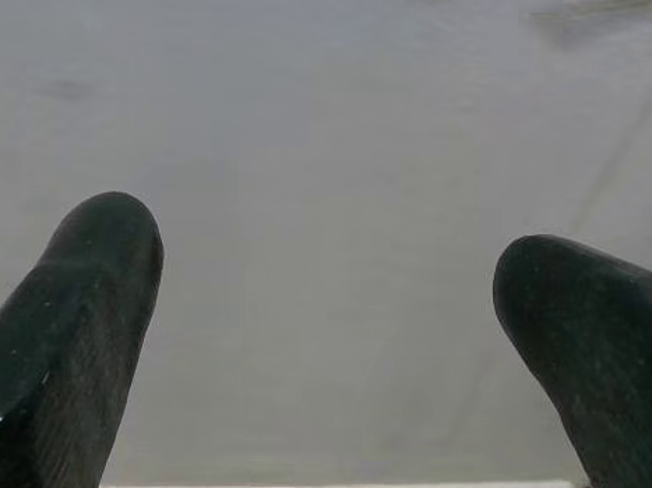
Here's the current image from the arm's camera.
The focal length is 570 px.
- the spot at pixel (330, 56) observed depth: 417mm
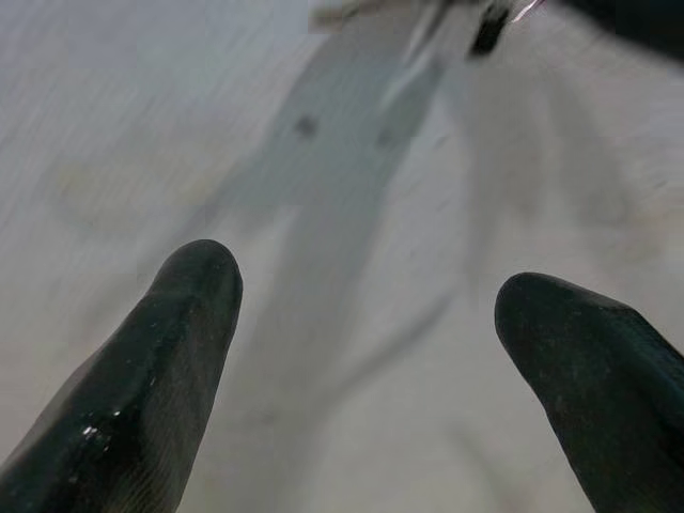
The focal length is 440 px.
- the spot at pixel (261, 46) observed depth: 146mm
